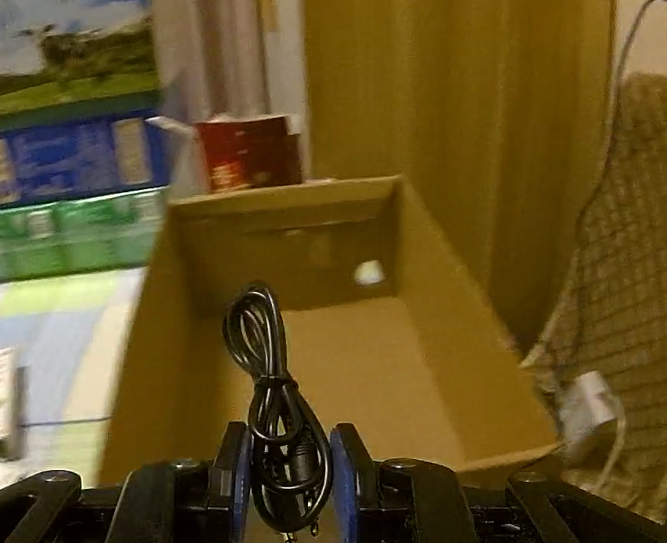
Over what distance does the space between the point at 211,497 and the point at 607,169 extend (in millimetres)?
869

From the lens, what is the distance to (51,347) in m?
0.54

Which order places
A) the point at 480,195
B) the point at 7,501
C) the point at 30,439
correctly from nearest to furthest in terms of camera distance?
1. the point at 7,501
2. the point at 30,439
3. the point at 480,195

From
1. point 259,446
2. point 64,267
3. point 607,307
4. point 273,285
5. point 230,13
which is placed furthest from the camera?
point 230,13

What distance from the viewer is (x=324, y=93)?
81.1cm

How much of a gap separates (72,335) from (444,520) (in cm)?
56.0

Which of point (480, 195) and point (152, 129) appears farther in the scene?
point (480, 195)

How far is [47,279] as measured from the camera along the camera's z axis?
2.148ft

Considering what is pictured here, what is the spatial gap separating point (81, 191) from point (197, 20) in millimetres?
1044

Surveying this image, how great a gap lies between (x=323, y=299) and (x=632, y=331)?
1.592ft

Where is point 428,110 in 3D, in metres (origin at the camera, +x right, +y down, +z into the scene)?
(0.143, -0.239, 0.848)

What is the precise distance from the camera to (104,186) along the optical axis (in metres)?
0.62

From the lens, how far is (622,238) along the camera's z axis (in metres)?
0.79

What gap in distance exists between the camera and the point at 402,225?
1.754 ft

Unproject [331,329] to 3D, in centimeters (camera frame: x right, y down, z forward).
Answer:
(-0.2, 5.4, 55.0)

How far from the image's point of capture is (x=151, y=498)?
0.261 feet

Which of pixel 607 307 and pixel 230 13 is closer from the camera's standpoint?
pixel 607 307

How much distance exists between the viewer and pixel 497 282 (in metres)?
1.03

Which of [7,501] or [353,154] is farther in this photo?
[353,154]

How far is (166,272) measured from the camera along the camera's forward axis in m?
0.46

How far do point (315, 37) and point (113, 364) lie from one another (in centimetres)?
51.3

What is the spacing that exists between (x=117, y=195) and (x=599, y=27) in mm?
764

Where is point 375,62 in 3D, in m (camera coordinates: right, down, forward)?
(0.062, -0.296, 0.799)
